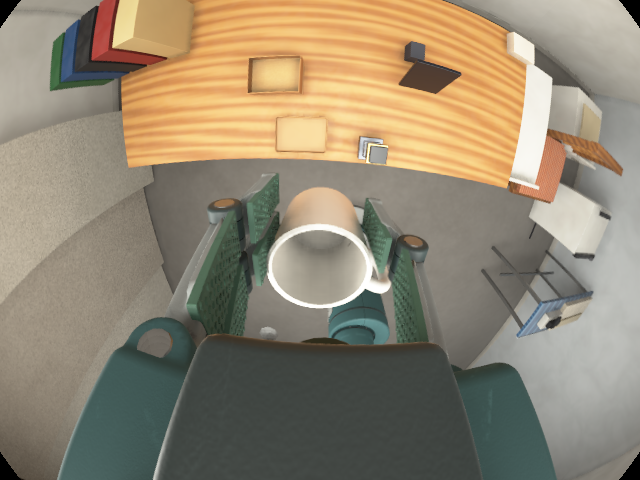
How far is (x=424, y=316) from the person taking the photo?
0.079 meters

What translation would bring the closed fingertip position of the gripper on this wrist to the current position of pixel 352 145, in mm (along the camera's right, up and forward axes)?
(113, 316, 583)

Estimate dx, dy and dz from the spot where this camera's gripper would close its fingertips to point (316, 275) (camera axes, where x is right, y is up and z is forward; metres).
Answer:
(-0.004, -0.048, 0.035)

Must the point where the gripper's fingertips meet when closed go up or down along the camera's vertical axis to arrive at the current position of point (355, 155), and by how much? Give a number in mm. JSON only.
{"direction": "up", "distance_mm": 285}

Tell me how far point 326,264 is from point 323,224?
0.286 ft

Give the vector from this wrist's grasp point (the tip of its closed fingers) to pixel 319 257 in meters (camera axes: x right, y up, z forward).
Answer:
(-0.001, -0.033, 0.059)

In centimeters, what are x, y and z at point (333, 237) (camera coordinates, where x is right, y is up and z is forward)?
(1.4, 0.3, 23.9)

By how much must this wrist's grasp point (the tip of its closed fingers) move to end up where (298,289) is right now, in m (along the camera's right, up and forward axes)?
(-0.019, -0.056, 0.013)

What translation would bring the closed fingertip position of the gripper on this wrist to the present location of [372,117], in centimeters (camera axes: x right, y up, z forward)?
(17.9, 40.5, 52.8)

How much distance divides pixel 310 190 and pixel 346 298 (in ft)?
0.332

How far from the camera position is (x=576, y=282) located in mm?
1317

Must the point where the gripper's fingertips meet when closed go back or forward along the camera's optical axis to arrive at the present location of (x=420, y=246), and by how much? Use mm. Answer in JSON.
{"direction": "back", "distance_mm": 53}

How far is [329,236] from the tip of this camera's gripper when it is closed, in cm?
6.5

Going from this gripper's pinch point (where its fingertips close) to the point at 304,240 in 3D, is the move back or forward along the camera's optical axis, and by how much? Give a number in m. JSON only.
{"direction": "forward", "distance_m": 0.067}

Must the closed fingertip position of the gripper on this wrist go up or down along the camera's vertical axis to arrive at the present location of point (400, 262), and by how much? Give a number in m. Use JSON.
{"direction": "down", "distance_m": 0.027}

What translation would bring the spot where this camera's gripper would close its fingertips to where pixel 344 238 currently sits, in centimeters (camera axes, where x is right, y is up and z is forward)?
(2.5, -1.3, 6.5)

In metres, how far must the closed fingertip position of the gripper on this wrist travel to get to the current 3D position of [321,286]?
0.060

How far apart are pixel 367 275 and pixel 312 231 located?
9.1 centimetres

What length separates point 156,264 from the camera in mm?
1825

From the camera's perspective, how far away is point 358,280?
0.177 m
